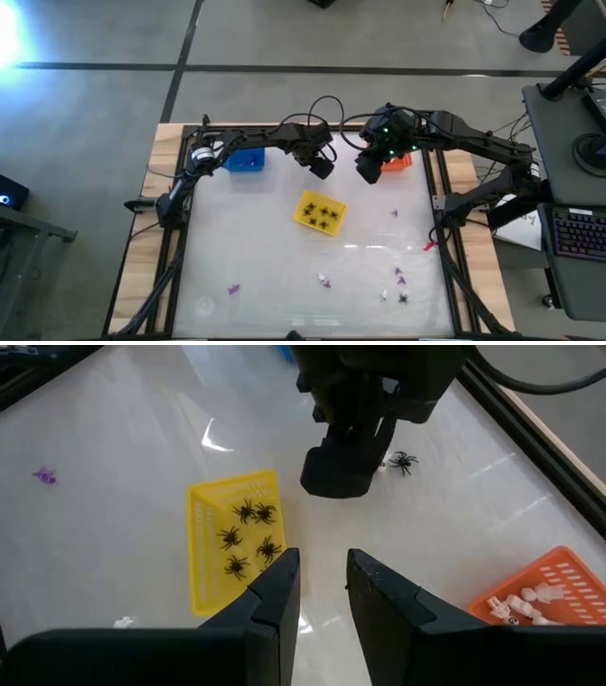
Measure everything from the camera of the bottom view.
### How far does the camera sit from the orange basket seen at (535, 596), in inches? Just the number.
12.5

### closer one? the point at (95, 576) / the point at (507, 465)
point at (507, 465)

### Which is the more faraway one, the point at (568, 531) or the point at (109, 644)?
point at (568, 531)

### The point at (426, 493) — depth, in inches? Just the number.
14.7

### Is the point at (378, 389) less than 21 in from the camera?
Yes.

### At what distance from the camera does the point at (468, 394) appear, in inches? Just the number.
15.4

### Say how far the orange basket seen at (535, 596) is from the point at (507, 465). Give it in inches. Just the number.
5.9

